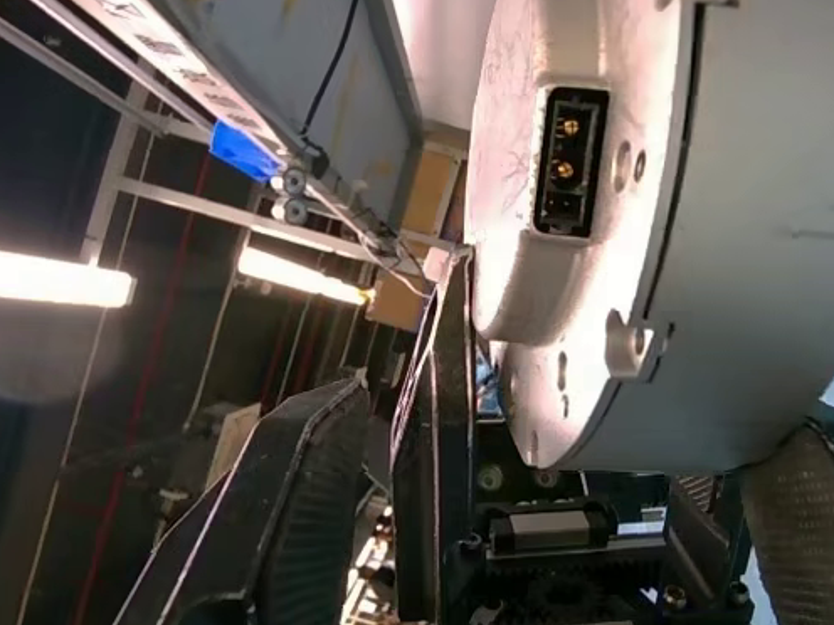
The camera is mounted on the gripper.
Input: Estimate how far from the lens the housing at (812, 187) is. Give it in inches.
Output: Roughly 2.4 in.
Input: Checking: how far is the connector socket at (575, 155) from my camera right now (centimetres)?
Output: It's roughly 7.4 cm from the lens.
